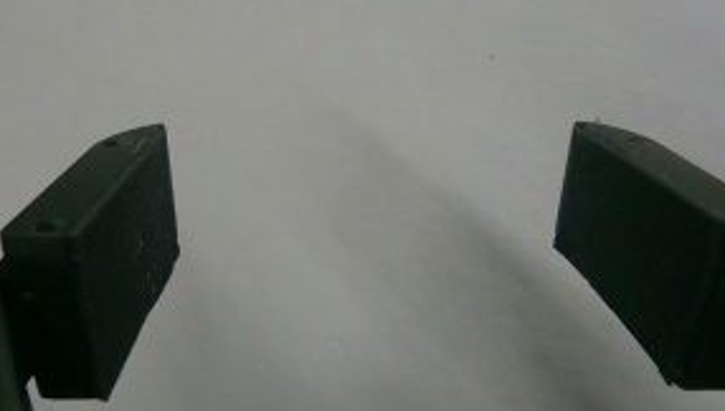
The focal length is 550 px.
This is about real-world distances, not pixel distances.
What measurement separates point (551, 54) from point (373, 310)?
0.281ft

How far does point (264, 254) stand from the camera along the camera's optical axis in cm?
15.0

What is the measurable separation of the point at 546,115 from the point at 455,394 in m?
0.075

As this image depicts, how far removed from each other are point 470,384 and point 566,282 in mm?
32

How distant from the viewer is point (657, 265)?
8.1 centimetres

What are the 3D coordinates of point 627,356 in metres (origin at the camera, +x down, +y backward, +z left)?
(0.032, -0.124, -0.057)

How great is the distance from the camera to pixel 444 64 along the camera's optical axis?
16.0 cm

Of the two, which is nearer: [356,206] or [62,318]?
[62,318]

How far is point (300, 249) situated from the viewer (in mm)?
148

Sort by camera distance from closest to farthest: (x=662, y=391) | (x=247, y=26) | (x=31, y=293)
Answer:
(x=31, y=293)
(x=662, y=391)
(x=247, y=26)

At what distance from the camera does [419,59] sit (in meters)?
0.162

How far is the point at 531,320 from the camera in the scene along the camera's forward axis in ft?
0.427

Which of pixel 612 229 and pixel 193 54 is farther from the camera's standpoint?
pixel 193 54

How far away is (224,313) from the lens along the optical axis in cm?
14.6

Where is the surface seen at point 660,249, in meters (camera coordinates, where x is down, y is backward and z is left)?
(0.006, -0.081, -0.042)

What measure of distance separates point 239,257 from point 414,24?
87mm

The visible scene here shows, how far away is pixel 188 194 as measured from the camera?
0.162 metres

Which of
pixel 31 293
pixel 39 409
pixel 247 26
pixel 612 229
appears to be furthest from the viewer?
pixel 247 26

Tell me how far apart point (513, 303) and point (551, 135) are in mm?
45

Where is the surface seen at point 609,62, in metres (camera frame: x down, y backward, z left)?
(-0.039, -0.150, -0.066)

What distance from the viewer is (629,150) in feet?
0.292

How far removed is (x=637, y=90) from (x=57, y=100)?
0.185 meters

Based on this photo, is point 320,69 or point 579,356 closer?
point 579,356
